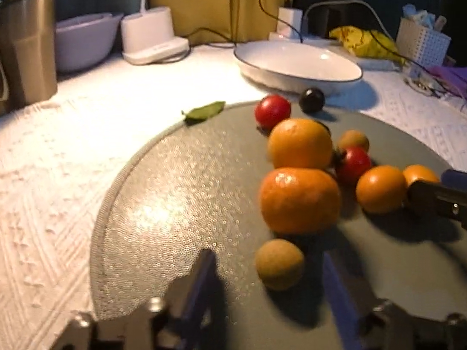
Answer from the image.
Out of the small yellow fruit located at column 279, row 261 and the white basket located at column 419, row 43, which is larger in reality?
The white basket.
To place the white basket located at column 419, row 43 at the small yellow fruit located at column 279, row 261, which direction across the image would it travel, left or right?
Left.
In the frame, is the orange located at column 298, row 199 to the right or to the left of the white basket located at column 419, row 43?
Left.
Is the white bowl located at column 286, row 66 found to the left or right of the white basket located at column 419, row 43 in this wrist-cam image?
Left.
